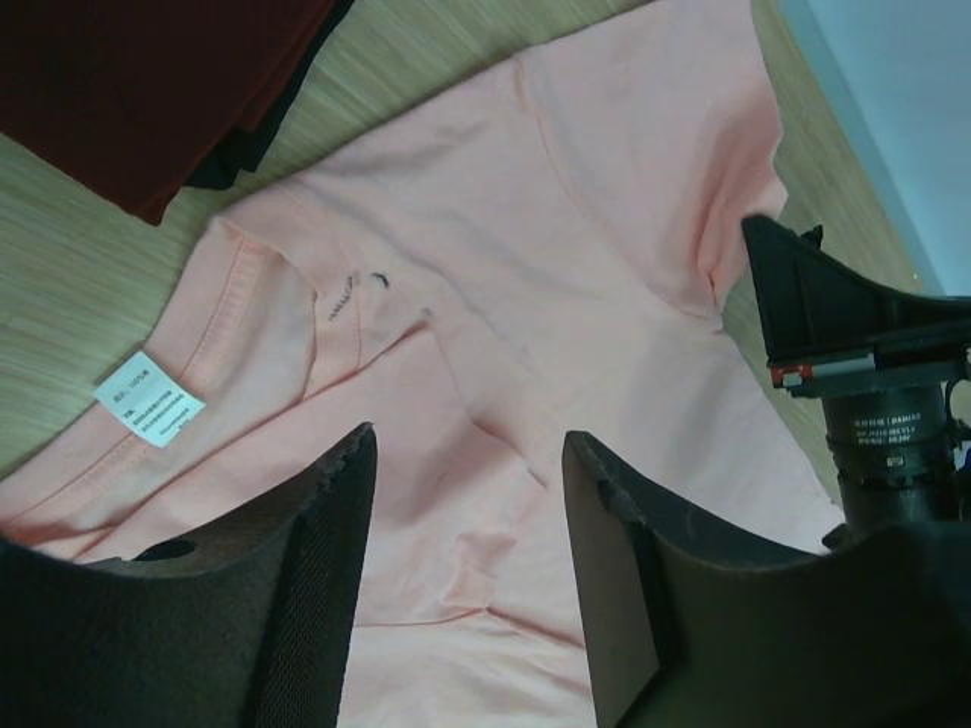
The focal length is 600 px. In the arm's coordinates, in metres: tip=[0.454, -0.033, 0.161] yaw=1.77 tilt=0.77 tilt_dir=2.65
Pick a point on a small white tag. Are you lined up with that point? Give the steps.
Small white tag: pixel (140, 393)
Where the gripper would land, going straight down: (306, 323)
Error right in the picture ≈ -0.069 m
Error up in the picture ≈ -0.019 m
Picture right, in the arm's axes = (cos(yaw), sin(yaw)) = (cos(1.77), sin(1.77)) = (-0.198, 0.980)
Picture up, in the arm's axes = (-sin(yaw), cos(yaw)) = (-0.980, -0.198)
Move = error right · picture right + error up · picture up = -0.069 · (-0.198, 0.980) + (-0.019) · (-0.980, -0.198) = (0.032, -0.064) m
New position = tip + move = (0.454, -0.033) + (0.032, -0.064) = (0.486, -0.097) m
Length of the move = √(0.032² + (-0.064)²) = 0.072 m
Lined up (within 0.02 m)? 0.072 ≥ 0.02, so no
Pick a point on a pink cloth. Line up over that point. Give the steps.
Pink cloth: pixel (501, 273)
Where the gripper would land, going straight down: (306, 323)
Error right in the picture ≈ 0.104 m
Error up in the picture ≈ 0.014 m
Picture right, in the arm's axes = (cos(yaw), sin(yaw)) = (cos(1.77), sin(1.77)) = (-0.198, 0.980)
Picture up, in the arm's axes = (-sin(yaw), cos(yaw)) = (-0.980, -0.198)
Move = error right · picture right + error up · picture up = 0.104 · (-0.198, 0.980) + 0.014 · (-0.980, -0.198) = (-0.034, 0.099) m
New position = tip + move = (0.454, -0.033) + (-0.034, 0.099) = (0.420, 0.066) m
Length of the move = √((-0.034)² + 0.099²) = 0.105 m
Lined up before the move (within 0.02 m)? 0.105 ≥ 0.02, so no
